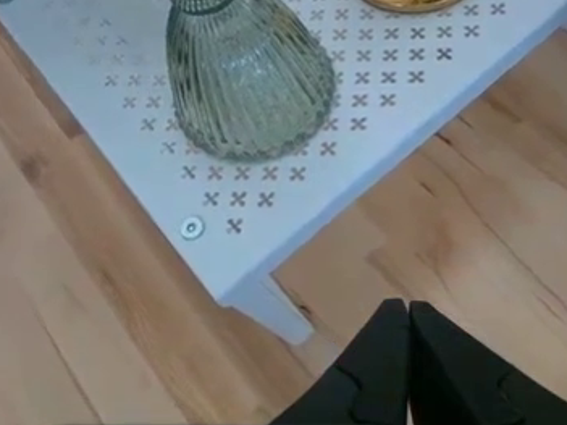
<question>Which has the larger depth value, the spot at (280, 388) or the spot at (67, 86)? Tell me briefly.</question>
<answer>That's the spot at (280, 388).</answer>
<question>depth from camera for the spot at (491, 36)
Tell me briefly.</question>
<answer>About 21 cm.</answer>
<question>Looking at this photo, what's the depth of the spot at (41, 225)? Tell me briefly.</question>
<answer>Around 42 cm.</answer>
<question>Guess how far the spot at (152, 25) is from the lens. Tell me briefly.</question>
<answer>Close to 26 cm.</answer>
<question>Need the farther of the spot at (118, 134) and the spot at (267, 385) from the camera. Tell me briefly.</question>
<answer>The spot at (267, 385) is farther.</answer>
